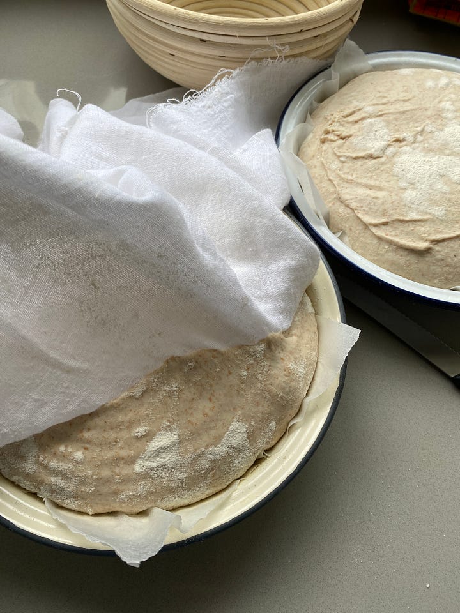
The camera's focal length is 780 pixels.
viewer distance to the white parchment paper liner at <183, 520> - 0.528 metres.
